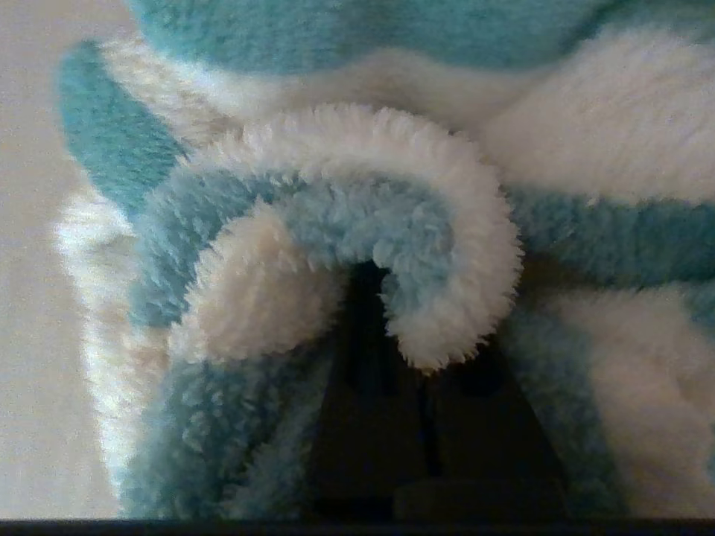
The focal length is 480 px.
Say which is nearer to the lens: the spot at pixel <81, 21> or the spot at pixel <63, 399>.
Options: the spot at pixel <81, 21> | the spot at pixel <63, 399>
the spot at pixel <81, 21>
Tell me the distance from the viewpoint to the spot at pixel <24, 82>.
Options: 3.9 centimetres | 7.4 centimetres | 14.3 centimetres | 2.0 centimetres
14.3 centimetres
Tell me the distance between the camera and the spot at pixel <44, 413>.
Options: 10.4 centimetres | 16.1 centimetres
16.1 centimetres
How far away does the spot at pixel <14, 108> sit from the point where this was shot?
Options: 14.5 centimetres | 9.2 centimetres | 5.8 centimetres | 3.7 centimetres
14.5 centimetres
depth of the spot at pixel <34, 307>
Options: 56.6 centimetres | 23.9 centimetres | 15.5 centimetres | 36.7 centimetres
15.5 centimetres
